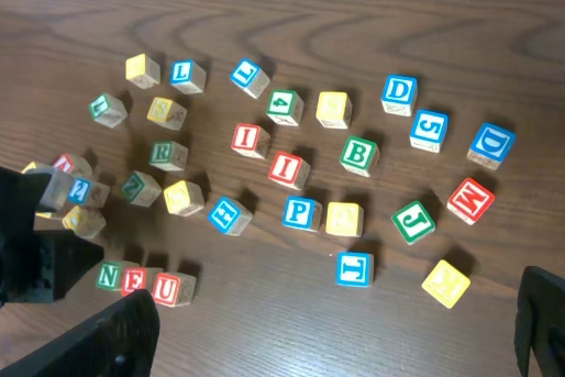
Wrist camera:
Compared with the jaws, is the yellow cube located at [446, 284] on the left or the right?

Right

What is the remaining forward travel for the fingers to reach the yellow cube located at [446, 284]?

16.9 centimeters

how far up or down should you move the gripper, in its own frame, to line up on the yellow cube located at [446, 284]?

13.9 centimeters down

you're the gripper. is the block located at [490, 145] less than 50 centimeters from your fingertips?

Yep

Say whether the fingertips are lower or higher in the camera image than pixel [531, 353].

Higher

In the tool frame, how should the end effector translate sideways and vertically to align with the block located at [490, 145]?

14.8 centimeters right / 3.6 centimeters down

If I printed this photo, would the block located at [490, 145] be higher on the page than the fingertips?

Yep

